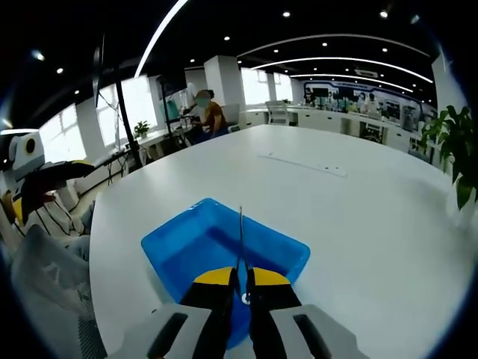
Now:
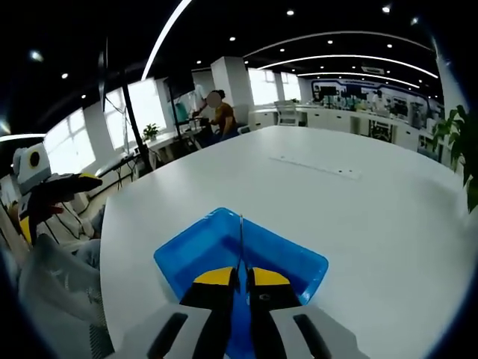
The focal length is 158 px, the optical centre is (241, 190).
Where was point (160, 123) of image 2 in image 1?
[152, 121]
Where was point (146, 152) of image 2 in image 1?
[137, 148]
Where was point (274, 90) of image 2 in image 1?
[266, 90]
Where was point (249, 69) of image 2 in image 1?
[242, 69]
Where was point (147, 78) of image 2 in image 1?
[140, 75]
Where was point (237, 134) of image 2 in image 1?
[227, 132]
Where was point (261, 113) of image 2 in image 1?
[252, 112]
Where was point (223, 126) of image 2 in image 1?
[213, 124]
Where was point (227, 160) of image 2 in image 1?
[216, 156]
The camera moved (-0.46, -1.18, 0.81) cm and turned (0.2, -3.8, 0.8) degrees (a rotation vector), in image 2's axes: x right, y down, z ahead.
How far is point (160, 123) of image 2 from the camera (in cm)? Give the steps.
Same point in image 1: (152, 121)
Lens distortion: too large to triangulate
Depth by eye ≈ 363.8 cm
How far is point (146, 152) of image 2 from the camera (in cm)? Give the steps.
Same point in image 1: (137, 148)
Lens distortion: too large to triangulate
Depth by eye ≈ 77.8 cm
